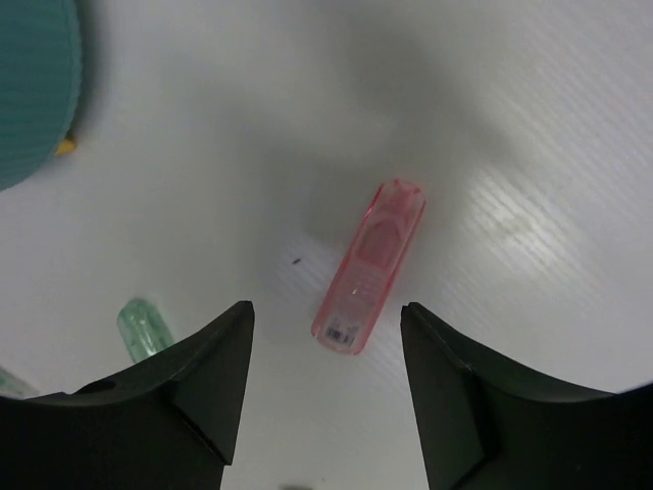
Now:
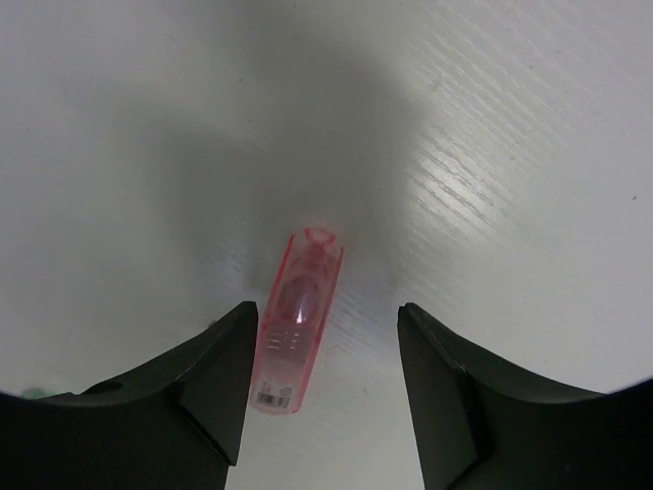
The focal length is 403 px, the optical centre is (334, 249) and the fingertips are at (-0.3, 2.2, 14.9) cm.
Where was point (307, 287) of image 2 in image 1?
[388, 230]
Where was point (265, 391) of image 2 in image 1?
[335, 326]
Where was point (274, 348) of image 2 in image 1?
[350, 286]
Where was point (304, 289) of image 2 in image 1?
[385, 232]
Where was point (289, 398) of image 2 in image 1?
[354, 338]
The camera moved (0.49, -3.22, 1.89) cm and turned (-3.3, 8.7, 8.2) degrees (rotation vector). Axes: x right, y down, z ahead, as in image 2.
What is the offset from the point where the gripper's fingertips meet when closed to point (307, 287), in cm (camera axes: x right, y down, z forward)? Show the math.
Same point in image 1: (388, 230)
Lens distortion: small
Without the rotation = (388, 230) rotated by (3.3, -8.7, -8.2) degrees = (322, 204)
Parallax in y = 204 - 287 = -83 px
Pixels from centre = 204 - 249 = -45 px
Depth = (focal length * move down - pixels from centre * move ahead) / parallax = (403 * (-3.22) - (-45) * 1.89) / (-83) = (-1297.66 - (-85.05)) / (-83) = -1212.61 / (-83) = 14.6 cm
Right of the camera = (x - centre x) * depth / focal length = (307 - 334) * 14.6 / 403 = -1.0 cm
Down from the camera = (y - centre y) * depth / focal length = (287 - 249) * 14.6 / 403 = 1.4 cm
From the fingertips = (right, down, depth) - fingertips = (-1.0, 1.4, 14.6) - (-0.3, 2.2, 14.9) = (-0.7, -0.8, -0.3) cm
Is that point where the fingertips would close? yes
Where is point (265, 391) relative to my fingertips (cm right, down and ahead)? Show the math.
Same point in image 1: (335, 326)
Lens distortion: small
Without the rotation = (335, 326) rotated by (3.3, -8.7, -8.2) degrees = (283, 306)
Parallax in y = 306 - 391 = -85 px
Pixels from centre = 306 - 249 = 57 px
Depth = (focal length * move down - pixels from centre * move ahead) / parallax = (403 * (-3.22) - 57 * 1.89) / (-85) = (-1297.66 - 107.73) / (-85) = -1405.39 / (-85) = 16.5 cm
Right of the camera = (x - centre x) * depth / focal length = (265 - 334) * 16.5 / 403 = -2.8 cm
Down from the camera = (y - centre y) * depth / focal length = (391 - 249) * 16.5 / 403 = 5.8 cm
From the fingertips = (right, down, depth) - fingertips = (-2.8, 5.8, 16.5) - (-0.3, 2.2, 14.9) = (-2.5, 3.6, 1.6) cm
Is that point where the fingertips would close? no
